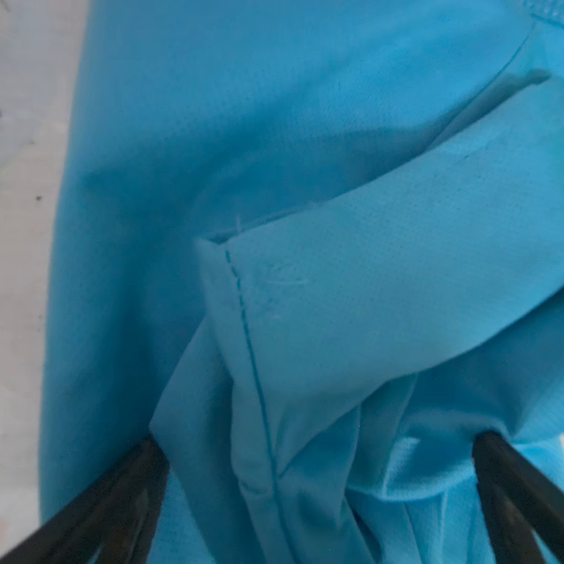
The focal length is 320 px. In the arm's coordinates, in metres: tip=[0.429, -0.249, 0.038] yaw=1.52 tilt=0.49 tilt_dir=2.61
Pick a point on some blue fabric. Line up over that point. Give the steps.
Blue fabric: pixel (492, 157)
Going straight down, the gripper lands at: (305, 417)
Offset right in the picture ≈ 0.047 m
Offset up in the picture ≈ 0.081 m
Picture right, in the arm's axes = (cos(yaw), sin(yaw)) = (cos(1.52), sin(1.52)) = (0.051, 0.999)
Picture up, in the arm's axes = (-sin(yaw), cos(yaw)) = (-0.999, 0.051)
Move = offset right * picture right + offset up * picture up = 0.047 * (0.051, 0.999) + 0.081 * (-0.999, 0.051) = (-0.079, 0.051) m
New position = tip + move = (0.429, -0.249) + (-0.079, 0.051) = (0.350, -0.198) m
Distance to move = sqrt((-0.079)^2 + 0.051^2) = 0.094 m
Already lined up (within 0.02 m)? 0.094 >= 0.02, so no
